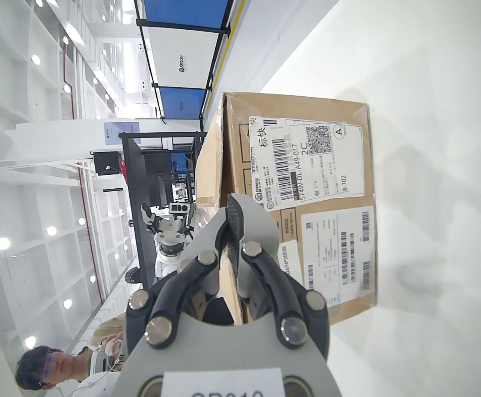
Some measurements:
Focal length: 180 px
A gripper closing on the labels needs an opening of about 3.2 inches.
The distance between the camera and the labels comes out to 7.0 inches.
